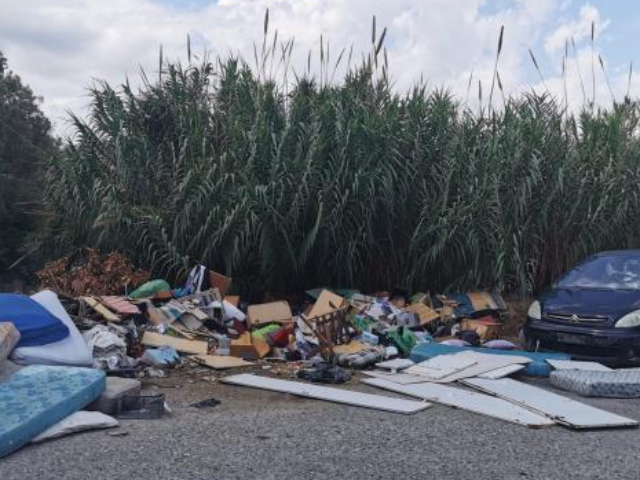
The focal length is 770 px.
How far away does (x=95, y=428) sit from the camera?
18.3 feet

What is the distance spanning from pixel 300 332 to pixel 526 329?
2611 mm

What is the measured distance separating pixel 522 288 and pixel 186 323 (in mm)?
4725

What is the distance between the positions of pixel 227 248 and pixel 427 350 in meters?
3.05

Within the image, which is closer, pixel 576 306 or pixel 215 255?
pixel 576 306

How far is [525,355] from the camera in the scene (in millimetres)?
8328

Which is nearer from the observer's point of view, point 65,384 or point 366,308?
point 65,384

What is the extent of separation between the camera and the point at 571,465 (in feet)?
16.2

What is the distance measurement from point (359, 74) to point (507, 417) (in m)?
6.89

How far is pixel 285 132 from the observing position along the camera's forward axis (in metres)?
10.5

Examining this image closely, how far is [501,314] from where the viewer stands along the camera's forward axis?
10.6 metres

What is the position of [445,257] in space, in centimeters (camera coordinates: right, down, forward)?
(176, 25, 1084)

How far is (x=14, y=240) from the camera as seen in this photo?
23.0 metres

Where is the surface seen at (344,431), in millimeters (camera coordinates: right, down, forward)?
(182, 1406, 5663)

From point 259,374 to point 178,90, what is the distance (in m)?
4.97

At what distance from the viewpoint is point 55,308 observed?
784cm

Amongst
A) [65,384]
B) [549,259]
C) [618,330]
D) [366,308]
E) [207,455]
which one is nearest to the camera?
[207,455]

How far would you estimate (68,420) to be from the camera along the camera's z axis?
555 cm

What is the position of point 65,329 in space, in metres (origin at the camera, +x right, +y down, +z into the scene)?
(-2.47, 0.87, 7.45)

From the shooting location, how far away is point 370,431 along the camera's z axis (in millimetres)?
5666

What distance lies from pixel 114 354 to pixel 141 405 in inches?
65.1

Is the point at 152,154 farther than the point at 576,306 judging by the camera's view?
Yes

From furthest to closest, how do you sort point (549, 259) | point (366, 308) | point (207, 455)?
point (549, 259) > point (366, 308) > point (207, 455)
